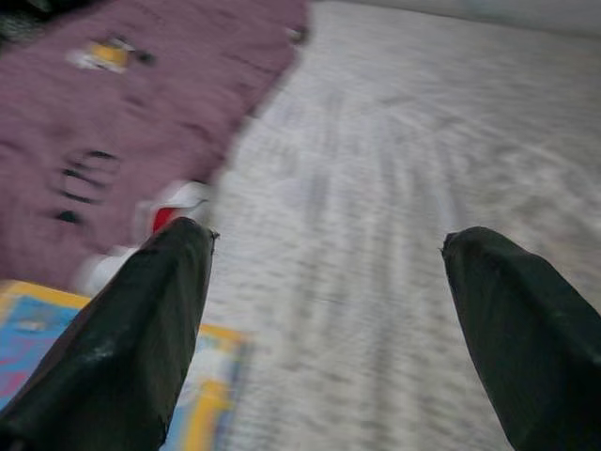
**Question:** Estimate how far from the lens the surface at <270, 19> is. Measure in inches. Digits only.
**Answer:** 30.9

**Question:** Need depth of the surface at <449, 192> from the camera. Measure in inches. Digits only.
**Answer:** 16.8

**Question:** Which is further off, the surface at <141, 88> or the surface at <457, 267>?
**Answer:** surface at <141, 88>

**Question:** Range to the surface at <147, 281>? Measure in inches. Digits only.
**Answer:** 2.6

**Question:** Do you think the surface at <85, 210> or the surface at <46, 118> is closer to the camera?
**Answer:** surface at <85, 210>

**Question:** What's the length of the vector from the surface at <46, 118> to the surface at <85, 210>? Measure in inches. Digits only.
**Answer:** 7.8

